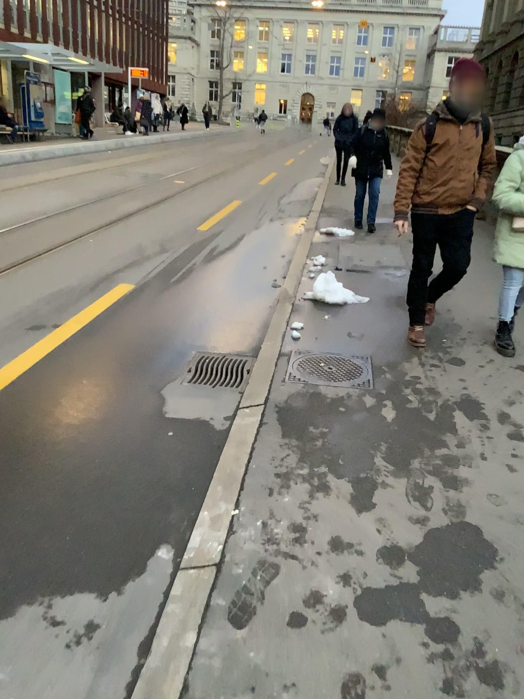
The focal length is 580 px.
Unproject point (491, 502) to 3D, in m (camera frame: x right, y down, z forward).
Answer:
(0.92, 0.64, 2.33)

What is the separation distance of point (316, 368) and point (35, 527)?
1904mm

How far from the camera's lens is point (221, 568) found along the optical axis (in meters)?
1.97

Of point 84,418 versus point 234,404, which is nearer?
point 84,418

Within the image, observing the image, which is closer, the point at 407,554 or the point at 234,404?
the point at 407,554

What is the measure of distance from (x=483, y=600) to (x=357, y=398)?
1458 mm

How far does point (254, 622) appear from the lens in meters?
1.76

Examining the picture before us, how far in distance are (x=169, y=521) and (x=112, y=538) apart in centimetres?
23

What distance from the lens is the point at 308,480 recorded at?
2463 millimetres

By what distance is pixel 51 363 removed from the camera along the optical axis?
371cm

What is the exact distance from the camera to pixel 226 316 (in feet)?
15.4

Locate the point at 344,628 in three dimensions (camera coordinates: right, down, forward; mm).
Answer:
(249, 859, 1744)

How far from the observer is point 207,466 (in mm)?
2662

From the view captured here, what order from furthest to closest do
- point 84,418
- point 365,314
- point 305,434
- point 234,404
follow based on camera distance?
point 365,314
point 234,404
point 84,418
point 305,434

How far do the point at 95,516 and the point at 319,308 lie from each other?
2.82 m

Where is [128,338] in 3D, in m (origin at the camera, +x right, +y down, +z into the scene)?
(-0.95, -0.02, 4.16)

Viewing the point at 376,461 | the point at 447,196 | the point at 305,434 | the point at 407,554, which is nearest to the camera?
the point at 407,554

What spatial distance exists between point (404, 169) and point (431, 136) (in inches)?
9.9

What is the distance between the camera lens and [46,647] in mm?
1743

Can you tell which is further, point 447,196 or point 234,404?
point 447,196

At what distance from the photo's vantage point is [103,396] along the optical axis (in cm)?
330

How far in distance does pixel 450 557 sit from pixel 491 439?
3.04ft

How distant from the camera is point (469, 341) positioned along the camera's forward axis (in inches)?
162
